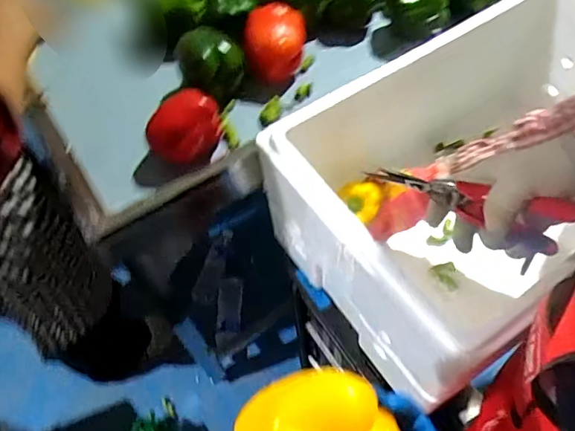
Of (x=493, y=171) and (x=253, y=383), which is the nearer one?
(x=493, y=171)

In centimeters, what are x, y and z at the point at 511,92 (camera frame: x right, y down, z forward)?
(36.0, -19.8, 78.5)

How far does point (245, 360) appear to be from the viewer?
126.6cm

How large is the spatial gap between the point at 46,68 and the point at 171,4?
0.761 ft

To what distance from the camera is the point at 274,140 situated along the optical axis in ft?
1.915

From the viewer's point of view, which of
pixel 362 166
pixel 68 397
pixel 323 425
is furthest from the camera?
pixel 68 397

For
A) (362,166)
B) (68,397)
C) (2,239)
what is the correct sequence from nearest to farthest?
(2,239) → (362,166) → (68,397)

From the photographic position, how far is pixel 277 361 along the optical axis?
1275 mm

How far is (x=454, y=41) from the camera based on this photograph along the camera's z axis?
2.123ft

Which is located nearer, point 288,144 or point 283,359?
point 288,144

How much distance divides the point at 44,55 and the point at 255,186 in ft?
1.252

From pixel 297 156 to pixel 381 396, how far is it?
0.303m

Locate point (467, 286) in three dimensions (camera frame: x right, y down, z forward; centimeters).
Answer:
(25.5, 10.1, 69.3)

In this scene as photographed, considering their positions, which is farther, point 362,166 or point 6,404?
point 6,404

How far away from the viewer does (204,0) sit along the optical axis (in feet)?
2.199

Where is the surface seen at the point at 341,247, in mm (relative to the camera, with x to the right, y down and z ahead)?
(58, 35, 526)

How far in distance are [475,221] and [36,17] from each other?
2.052ft

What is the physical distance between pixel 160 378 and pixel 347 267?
0.893 metres

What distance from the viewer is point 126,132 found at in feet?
2.865

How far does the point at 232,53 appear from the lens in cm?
67.0

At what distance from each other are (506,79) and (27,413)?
4.314ft

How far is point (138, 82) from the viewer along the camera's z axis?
2.498ft

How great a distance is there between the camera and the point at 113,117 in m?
0.847
